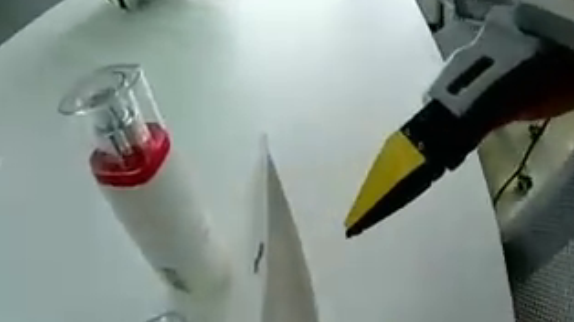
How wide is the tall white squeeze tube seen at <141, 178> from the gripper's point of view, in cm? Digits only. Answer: 4.4
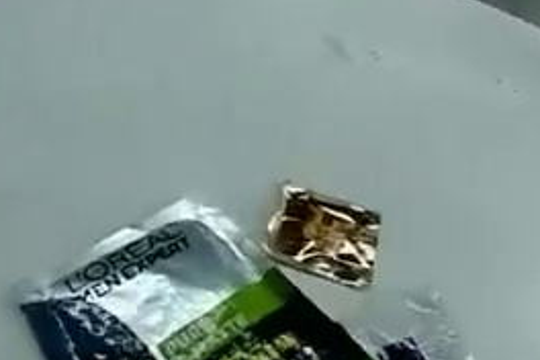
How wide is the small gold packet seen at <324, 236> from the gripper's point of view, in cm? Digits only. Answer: 6.3
